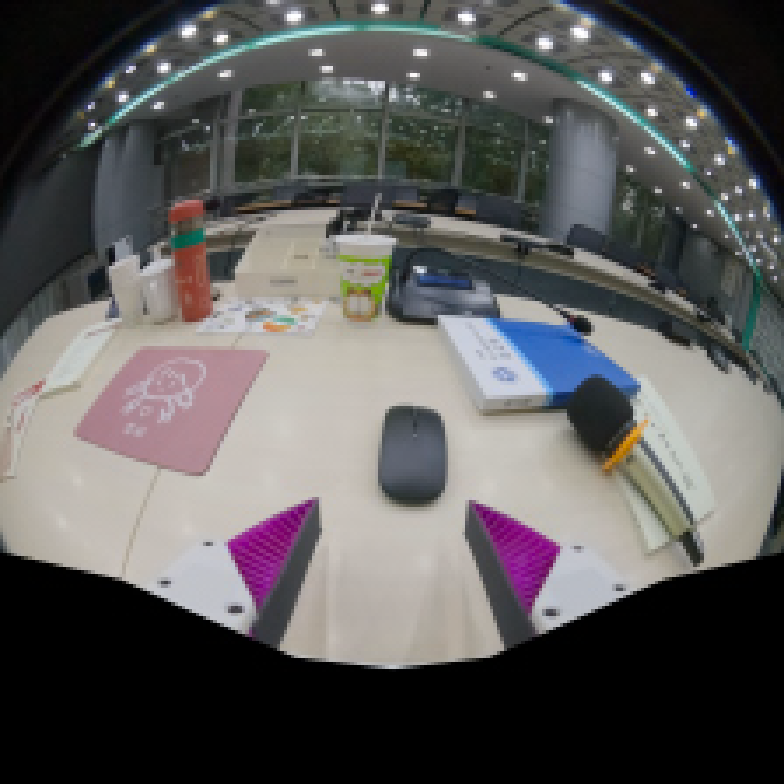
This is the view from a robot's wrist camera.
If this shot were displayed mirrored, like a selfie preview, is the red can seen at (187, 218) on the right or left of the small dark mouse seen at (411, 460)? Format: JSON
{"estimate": "right"}

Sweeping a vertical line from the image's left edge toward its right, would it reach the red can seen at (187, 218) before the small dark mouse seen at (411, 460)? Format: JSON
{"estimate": "yes"}

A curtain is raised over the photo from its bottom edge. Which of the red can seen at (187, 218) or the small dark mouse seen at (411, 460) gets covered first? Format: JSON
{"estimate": "the small dark mouse"}

